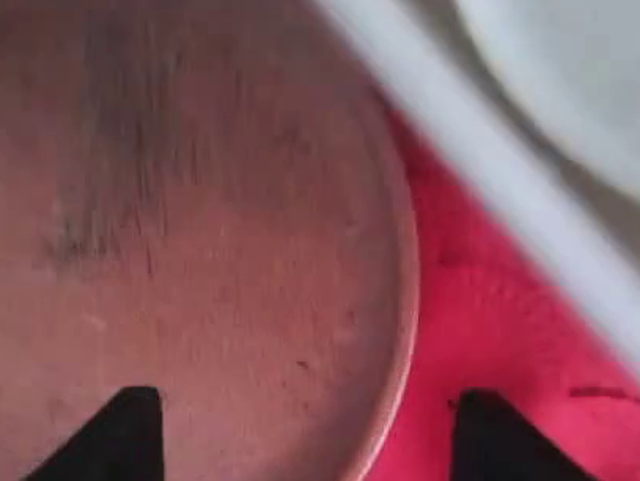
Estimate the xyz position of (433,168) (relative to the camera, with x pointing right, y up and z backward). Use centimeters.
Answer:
(2.5, 1.6, -17.5)

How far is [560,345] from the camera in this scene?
0.547 ft

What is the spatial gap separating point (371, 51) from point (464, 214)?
0.147 feet

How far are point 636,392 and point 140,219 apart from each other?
122mm

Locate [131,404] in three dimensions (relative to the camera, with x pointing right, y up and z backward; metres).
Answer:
(-0.026, -0.023, -0.108)

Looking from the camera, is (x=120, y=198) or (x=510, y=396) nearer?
(x=510, y=396)

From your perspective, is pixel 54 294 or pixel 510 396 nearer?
pixel 510 396

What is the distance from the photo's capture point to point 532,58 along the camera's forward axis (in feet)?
0.520

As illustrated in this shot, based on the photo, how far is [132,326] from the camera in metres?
0.199

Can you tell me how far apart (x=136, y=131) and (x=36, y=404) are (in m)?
0.078

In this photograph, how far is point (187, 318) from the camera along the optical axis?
0.194m

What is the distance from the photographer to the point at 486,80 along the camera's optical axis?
0.166m

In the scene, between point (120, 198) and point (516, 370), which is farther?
point (120, 198)

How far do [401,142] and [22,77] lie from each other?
10.3 centimetres

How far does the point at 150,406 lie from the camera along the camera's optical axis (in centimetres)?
10.8

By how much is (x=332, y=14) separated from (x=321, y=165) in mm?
37

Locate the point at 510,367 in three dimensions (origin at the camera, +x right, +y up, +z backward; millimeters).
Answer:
(41, -28, -170)

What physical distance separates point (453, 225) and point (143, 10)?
0.093 metres

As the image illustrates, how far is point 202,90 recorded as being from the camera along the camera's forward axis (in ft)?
0.621

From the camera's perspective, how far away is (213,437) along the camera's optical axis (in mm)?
189

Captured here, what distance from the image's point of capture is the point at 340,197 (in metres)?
0.180
